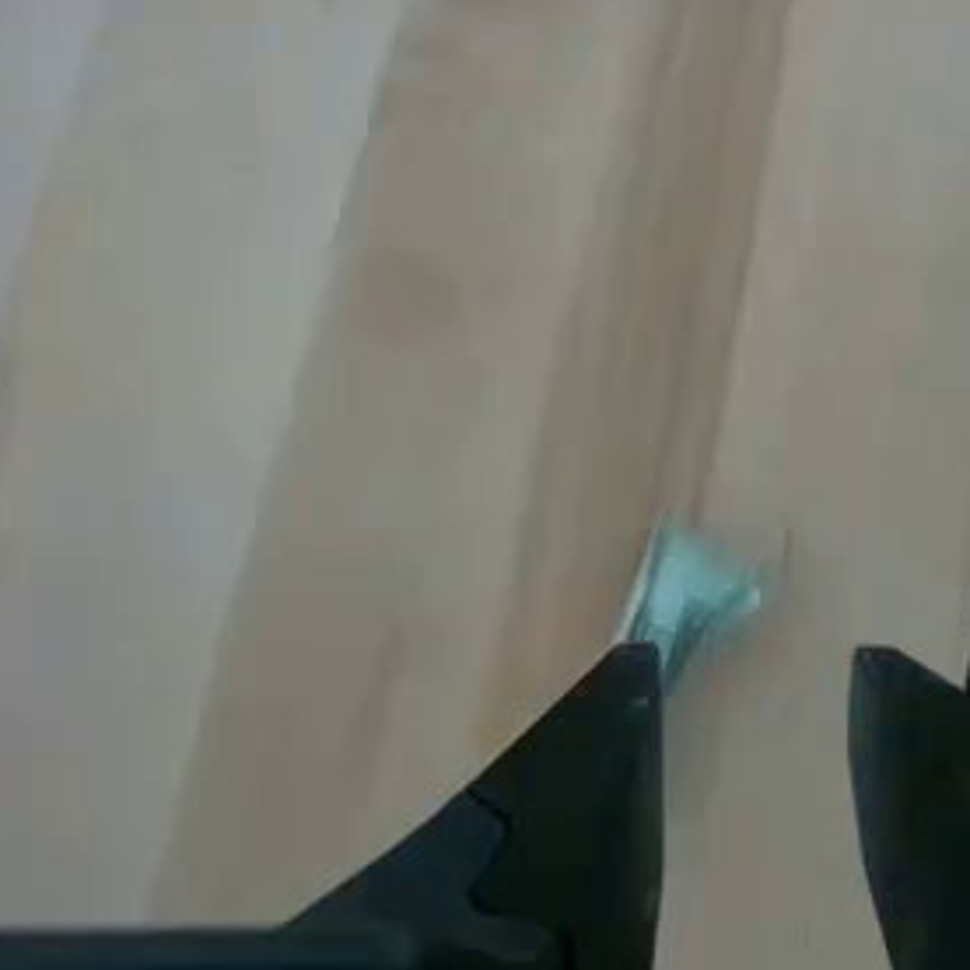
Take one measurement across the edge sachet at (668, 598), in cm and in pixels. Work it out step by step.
Physical span ≈ 2.1 cm
Endpoints: (633, 579), (731, 633)
Span in the image = √((731 − 633)² + (633 − 579)²) = 112 px
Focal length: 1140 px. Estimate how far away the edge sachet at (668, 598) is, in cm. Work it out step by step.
Distance = focal length × physical span ÷ span in the image = 1140 × 2.1 ÷ 112 = 21.4 cm
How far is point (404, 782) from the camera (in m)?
0.194
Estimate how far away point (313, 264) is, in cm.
19.6
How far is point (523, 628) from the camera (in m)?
0.203
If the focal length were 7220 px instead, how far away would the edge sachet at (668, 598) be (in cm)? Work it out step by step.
Distance = focal length × physical span ÷ span in the image = 7220 × 2.1 ÷ 112 = 135.4 cm
